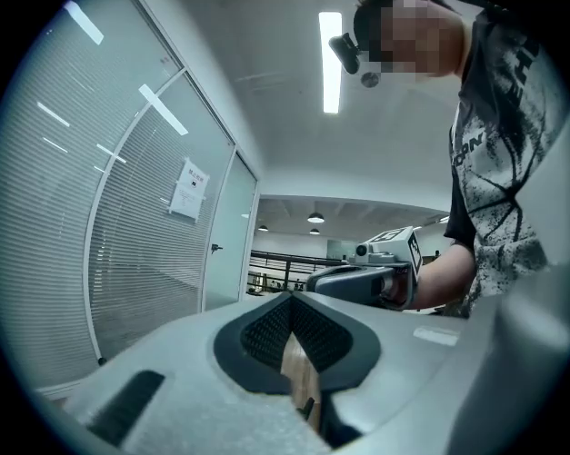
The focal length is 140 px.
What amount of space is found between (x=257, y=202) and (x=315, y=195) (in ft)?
3.591

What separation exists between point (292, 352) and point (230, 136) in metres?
2.595

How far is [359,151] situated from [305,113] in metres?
1.389

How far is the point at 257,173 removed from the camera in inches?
95.16

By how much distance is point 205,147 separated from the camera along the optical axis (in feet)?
3.828

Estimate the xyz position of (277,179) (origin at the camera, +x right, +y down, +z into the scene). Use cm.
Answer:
(-15.0, -98.9, 271.0)

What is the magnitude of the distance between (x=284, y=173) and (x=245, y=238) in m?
1.507

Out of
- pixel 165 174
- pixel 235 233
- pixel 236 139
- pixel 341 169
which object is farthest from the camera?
pixel 341 169

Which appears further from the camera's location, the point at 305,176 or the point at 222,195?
the point at 305,176

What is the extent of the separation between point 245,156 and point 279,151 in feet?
3.970

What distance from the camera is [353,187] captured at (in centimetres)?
240.0

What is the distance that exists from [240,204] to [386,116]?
329.1cm

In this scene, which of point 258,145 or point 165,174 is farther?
point 258,145

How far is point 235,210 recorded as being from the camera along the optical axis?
1.928 m

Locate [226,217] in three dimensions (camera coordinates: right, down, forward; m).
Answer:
(-0.771, -0.132, 1.736)

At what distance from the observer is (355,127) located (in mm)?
2339

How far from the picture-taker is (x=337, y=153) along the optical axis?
2.608 metres

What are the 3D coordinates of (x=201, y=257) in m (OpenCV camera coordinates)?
(-0.878, 0.317, 1.300)

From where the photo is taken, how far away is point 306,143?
9.136 ft

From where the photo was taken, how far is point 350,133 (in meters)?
2.548

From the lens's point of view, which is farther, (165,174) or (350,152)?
(350,152)

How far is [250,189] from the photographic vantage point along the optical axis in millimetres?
2356

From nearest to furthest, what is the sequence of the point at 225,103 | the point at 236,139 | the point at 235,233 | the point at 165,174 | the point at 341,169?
the point at 165,174 → the point at 225,103 → the point at 236,139 → the point at 235,233 → the point at 341,169
